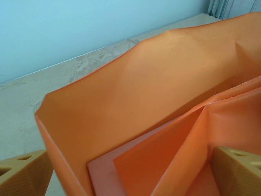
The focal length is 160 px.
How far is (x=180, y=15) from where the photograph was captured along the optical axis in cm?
66.6

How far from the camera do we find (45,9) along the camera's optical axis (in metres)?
0.430

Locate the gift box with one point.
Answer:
(101,173)

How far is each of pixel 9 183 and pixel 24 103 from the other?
0.357 metres

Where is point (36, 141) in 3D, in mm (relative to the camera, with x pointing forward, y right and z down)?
(291, -171, 82)

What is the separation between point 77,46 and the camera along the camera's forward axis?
0.536 m

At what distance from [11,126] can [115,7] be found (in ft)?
1.474

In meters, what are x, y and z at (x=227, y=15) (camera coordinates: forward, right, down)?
(0.621, 0.388, -0.320)

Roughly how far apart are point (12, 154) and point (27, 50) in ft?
1.060

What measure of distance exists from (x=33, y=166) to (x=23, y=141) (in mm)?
268

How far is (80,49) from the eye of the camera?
0.546 metres

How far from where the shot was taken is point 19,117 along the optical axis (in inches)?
13.17

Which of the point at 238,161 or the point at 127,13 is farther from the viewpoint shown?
the point at 127,13

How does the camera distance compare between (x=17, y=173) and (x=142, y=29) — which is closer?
(x=17, y=173)

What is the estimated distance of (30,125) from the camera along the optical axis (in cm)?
31.8

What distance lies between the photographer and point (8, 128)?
31.8 cm

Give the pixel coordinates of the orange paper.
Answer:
[134, 93]

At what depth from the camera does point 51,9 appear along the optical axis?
43.7 centimetres

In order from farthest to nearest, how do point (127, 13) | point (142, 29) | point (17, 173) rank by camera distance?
point (142, 29) → point (127, 13) → point (17, 173)
